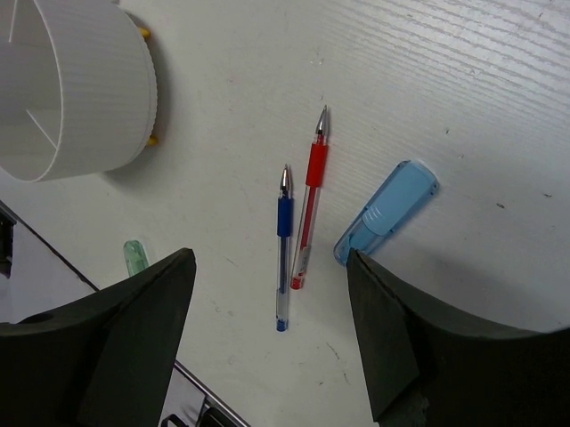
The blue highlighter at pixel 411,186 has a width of 2.5 cm.
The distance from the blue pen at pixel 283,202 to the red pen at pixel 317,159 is 4.2 cm.
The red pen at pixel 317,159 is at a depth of 23.7 cm.
